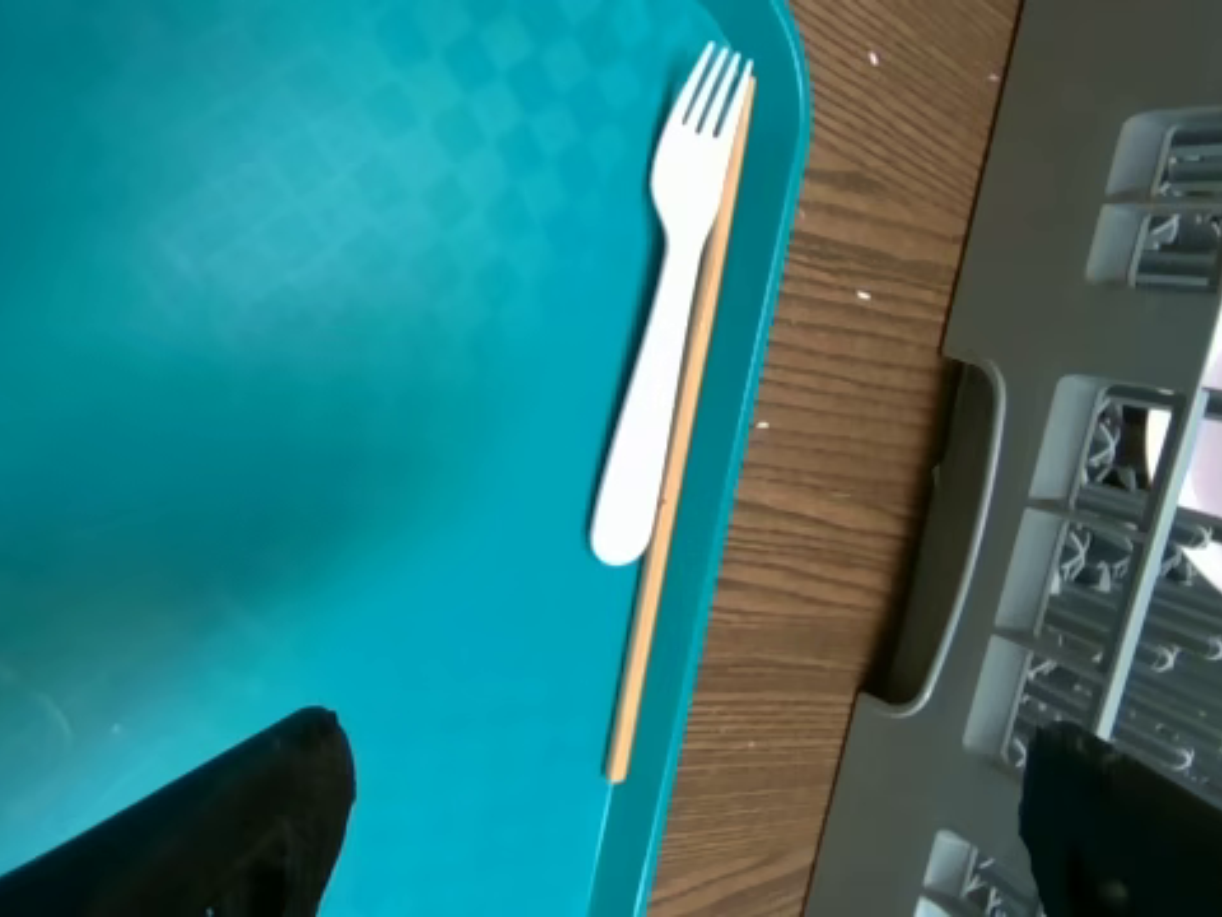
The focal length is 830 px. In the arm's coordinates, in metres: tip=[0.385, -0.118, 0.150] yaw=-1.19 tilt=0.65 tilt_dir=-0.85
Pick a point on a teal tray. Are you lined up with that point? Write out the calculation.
Teal tray: pixel (266, 233)
Going straight down, the gripper lands at: (346, 464)
Gap right in the picture ≈ -0.013 m
Gap up in the picture ≈ 0.058 m
Picture right, in the arm's axes = (cos(yaw), sin(yaw)) = (cos(-1.19), sin(-1.19)) = (0.372, -0.928)
Picture up, in the arm's axes = (-sin(yaw), cos(yaw)) = (0.928, 0.372)
Move = gap right × picture right + gap up × picture up = -0.013 × (0.372, -0.928) + 0.058 × (0.928, 0.372) = (0.049, 0.034) m
Target = tip + move = (0.385, -0.118) + (0.049, 0.034) = (0.434, -0.084) m
Distance to move = √(0.049² + 0.034²) = 0.060 m
Lined up (within 0.02 m)? 0.060 ≥ 0.02, so no
